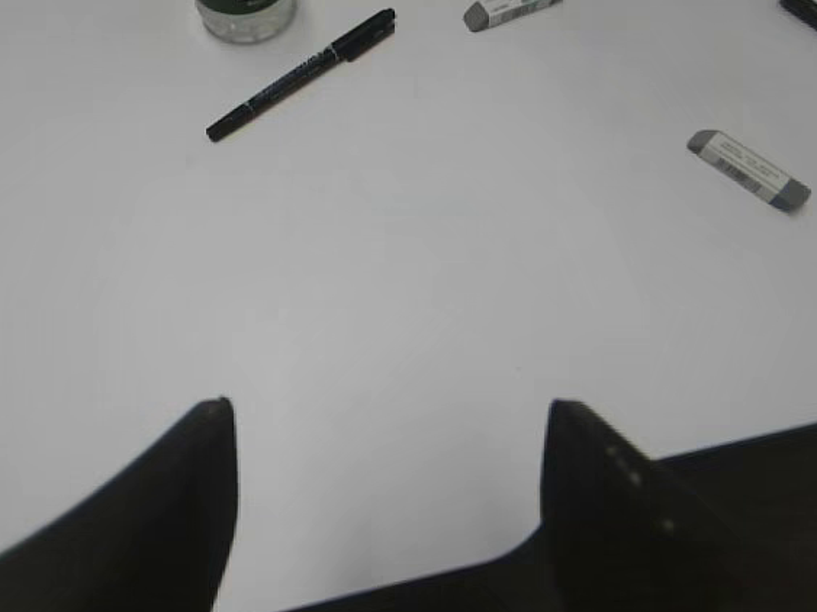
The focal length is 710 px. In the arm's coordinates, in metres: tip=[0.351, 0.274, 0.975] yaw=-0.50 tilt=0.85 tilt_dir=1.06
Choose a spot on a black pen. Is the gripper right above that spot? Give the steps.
Black pen: pixel (376, 28)
Spot straight below the gripper: (373, 560)
Error right in the picture ≈ -0.001 m
Error up in the picture ≈ 0.302 m
Picture right, in the arm's axes = (cos(yaw), sin(yaw)) = (cos(-0.50), sin(-0.50)) = (0.878, -0.479)
Picture up, in the arm's axes = (-sin(yaw), cos(yaw)) = (0.479, 0.878)
Move = error right × picture right + error up × picture up = -0.001 × (0.878, -0.479) + 0.302 × (0.479, 0.878) = (0.144, 0.266) m
New position = tip + move = (0.351, 0.274) + (0.144, 0.266) = (0.495, 0.540) m
Length of the move = √(0.144² + 0.266²) = 0.302 m
Lined up (within 0.02 m)? 0.302 ≥ 0.02, so no
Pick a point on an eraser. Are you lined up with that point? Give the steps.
Eraser: pixel (743, 166)
Spot straight below the gripper: (373, 560)
Error right in the picture ≈ 0.200 m
Error up in the picture ≈ 0.199 m
Picture right, in the arm's axes = (cos(yaw), sin(yaw)) = (cos(-0.50), sin(-0.50)) = (0.878, -0.479)
Picture up, in the arm's axes = (-sin(yaw), cos(yaw)) = (0.479, 0.878)
Move = error right × picture right + error up × picture up = 0.200 × (0.878, -0.479) + 0.199 × (0.479, 0.878) = (0.271, 0.079) m
New position = tip + move = (0.351, 0.274) + (0.271, 0.079) = (0.622, 0.353) m
Length of the move = √(0.271² + 0.079²) = 0.282 m
Lined up (within 0.02 m)? 0.282 ≥ 0.02, so no
